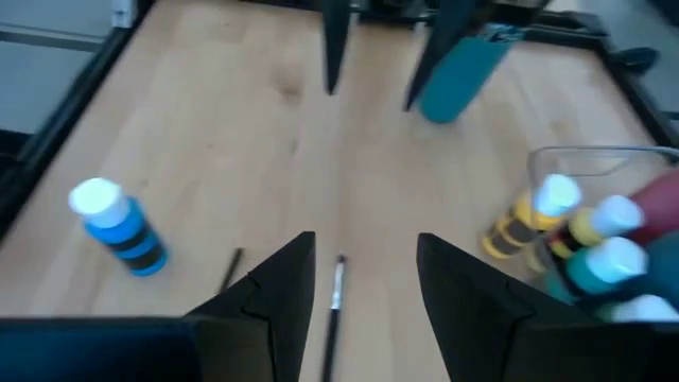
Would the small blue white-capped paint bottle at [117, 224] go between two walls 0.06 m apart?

Yes

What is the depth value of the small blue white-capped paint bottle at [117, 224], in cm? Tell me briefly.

The depth of the small blue white-capped paint bottle at [117, 224] is 22.5 cm.

